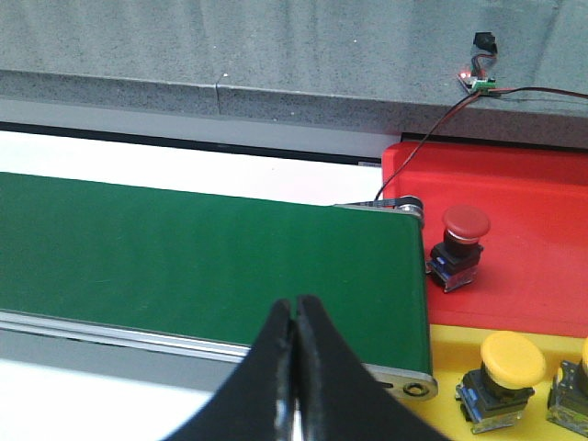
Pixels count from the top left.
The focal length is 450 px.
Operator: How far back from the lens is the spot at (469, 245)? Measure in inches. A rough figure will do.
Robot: 15 inches.
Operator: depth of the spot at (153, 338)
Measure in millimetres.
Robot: 309 millimetres.
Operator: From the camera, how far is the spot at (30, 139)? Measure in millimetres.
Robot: 612 millimetres.
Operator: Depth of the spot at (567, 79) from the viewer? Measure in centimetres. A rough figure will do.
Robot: 54 centimetres.
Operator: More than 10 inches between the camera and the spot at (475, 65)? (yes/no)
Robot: Yes.
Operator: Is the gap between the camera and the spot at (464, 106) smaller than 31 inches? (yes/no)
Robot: Yes.
